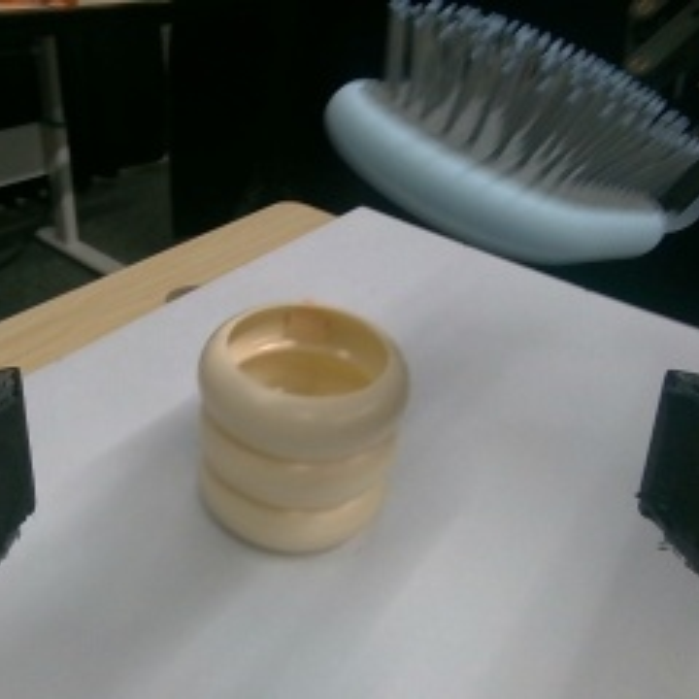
Q: Tell me if the cream holder would slide into a 3.9 cm opening without touching the sides. Yes or no?
A: no
Q: Guess how far the cream holder is from the lens. Use centimetres. No need to be exact. Just the number.
A: 35
